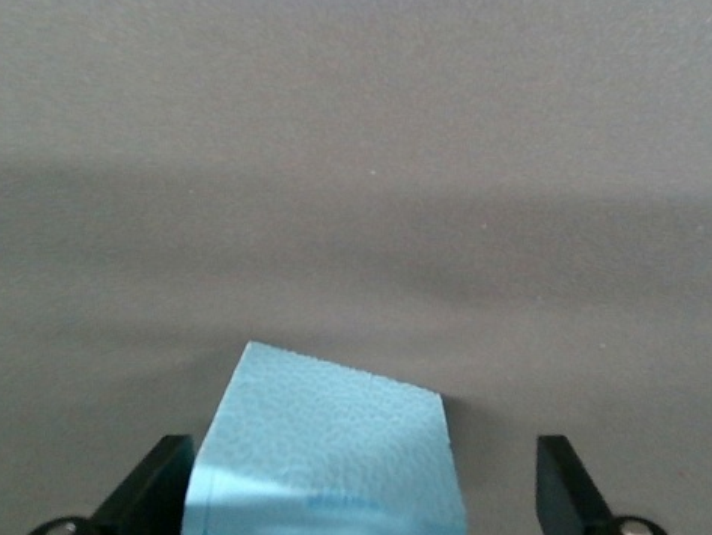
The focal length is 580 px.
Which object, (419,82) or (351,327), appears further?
(351,327)

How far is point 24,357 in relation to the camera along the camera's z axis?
0.567ft

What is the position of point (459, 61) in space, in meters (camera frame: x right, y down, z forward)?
(0.027, -0.054, 0.149)

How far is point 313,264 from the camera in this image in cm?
16.5

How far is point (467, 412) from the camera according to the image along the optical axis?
0.18 meters

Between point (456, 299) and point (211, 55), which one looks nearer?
point (211, 55)

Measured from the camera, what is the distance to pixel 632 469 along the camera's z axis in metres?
0.19

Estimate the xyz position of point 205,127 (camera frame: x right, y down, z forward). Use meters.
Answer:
(-0.039, -0.037, 0.153)

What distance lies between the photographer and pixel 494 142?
0.15 meters

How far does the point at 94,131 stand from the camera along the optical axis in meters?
0.15

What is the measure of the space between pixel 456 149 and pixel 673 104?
61 mm

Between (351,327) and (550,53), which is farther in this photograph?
(351,327)

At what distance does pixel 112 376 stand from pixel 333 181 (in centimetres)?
8.6

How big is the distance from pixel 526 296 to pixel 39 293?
0.451ft

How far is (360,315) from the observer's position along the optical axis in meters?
0.17

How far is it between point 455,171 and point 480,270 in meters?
0.03

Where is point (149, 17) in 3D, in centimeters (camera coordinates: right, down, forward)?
(-5.1, -6.2, 14.5)

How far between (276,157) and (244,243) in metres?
0.03

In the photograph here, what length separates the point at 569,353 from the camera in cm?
17.4

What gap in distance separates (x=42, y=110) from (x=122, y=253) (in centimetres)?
4.1

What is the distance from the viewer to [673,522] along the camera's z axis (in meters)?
0.19
